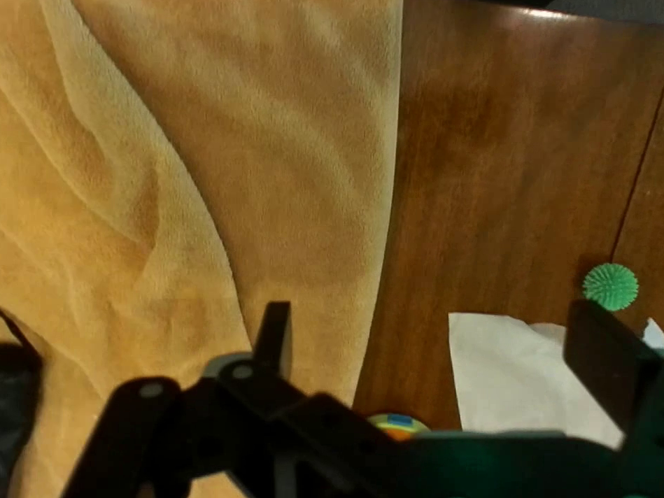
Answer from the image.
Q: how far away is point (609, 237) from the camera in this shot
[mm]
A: About 417 millimeters
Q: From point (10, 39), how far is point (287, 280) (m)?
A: About 0.306 meters
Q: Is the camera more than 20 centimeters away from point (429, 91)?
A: Yes
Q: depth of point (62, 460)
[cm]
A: About 54.3 centimeters
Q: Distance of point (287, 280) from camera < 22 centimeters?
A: No
